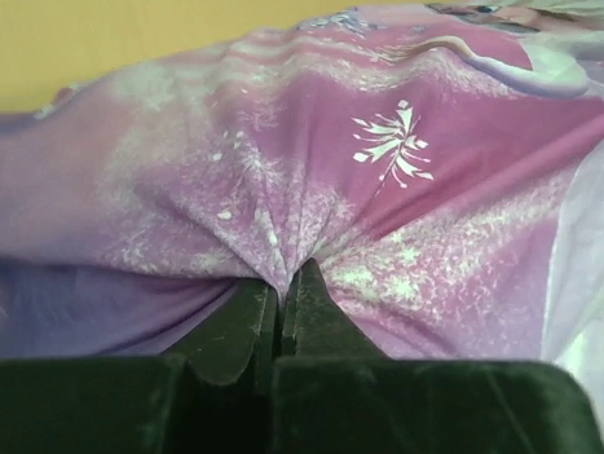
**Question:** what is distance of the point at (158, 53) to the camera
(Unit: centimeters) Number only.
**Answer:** 49.4

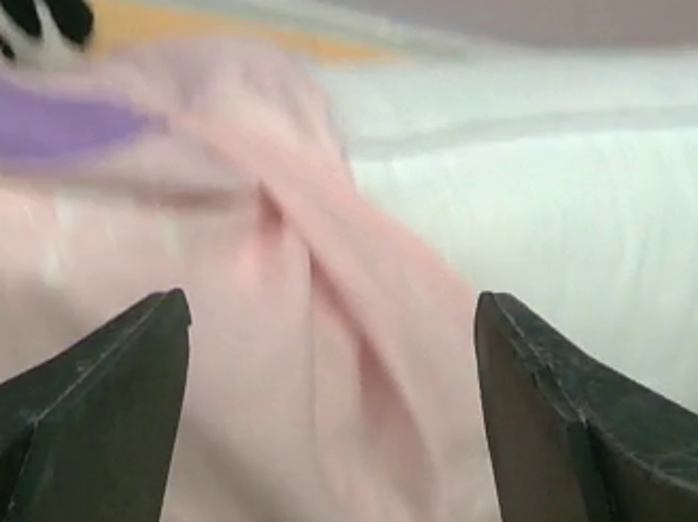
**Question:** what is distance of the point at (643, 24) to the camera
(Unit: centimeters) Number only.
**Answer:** 73.0

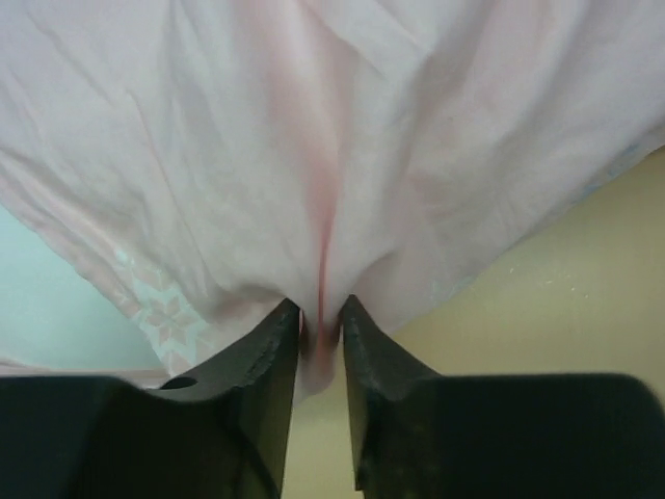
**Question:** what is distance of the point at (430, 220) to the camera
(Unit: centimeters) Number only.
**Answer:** 17.9

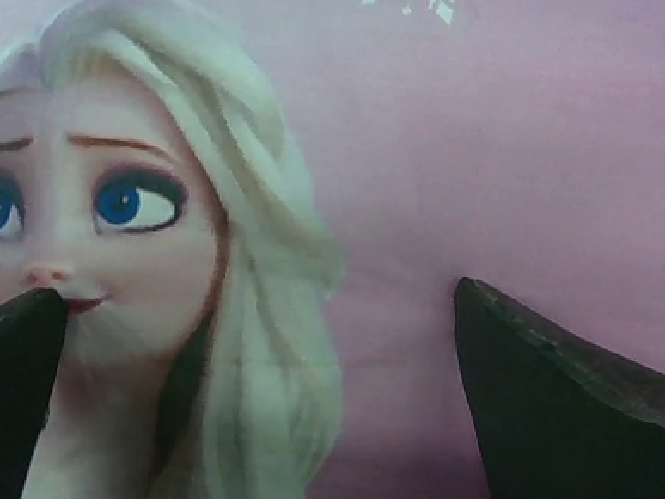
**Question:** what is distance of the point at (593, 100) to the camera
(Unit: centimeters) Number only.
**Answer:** 15.2

